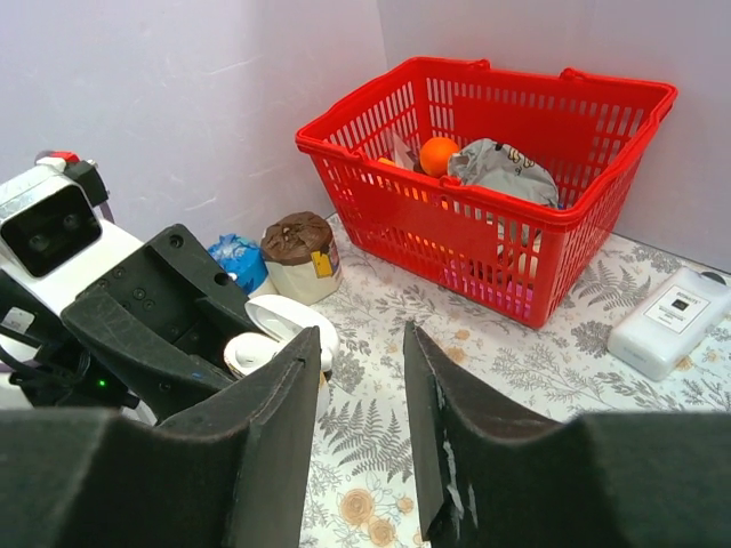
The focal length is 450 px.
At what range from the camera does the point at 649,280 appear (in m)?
0.667

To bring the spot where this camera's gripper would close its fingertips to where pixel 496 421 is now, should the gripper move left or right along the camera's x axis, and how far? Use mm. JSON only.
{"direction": "right", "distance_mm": 23}

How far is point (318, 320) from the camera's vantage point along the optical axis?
0.656 feet

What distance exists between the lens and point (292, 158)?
0.879 meters

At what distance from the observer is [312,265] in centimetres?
70.9

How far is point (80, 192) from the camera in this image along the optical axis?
8.63 inches

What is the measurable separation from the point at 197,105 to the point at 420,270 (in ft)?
1.470

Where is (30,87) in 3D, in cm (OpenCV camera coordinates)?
(-43.3, -24.7, 57.2)

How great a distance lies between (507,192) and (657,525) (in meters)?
0.681

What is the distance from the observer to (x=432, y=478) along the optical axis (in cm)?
8.8

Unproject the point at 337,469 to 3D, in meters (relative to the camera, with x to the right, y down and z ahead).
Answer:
(-0.035, 0.238, 0.558)

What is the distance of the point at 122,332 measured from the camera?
0.703ft

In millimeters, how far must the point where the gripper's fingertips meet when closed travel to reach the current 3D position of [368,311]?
585

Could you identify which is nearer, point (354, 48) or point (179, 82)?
point (179, 82)

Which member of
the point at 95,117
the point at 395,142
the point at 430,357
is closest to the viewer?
the point at 430,357

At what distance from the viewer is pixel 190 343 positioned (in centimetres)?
25.3

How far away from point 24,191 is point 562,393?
1.898 feet

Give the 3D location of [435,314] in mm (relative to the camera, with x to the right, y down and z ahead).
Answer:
(109, 55, 702)

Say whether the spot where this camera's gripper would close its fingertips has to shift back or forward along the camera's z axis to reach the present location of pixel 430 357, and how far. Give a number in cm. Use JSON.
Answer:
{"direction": "back", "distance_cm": 3.7}

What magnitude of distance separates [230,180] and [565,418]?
659 mm

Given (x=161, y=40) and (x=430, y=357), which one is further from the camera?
(x=161, y=40)

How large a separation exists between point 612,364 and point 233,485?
63.3cm

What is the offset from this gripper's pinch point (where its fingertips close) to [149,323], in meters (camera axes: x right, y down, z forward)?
(-0.116, 0.005, 0.092)

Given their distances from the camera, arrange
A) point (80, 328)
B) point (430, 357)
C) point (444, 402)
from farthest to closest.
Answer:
1. point (80, 328)
2. point (430, 357)
3. point (444, 402)

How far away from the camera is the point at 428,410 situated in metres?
0.092

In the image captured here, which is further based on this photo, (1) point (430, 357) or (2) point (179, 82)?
(2) point (179, 82)

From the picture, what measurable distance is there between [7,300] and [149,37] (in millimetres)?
520
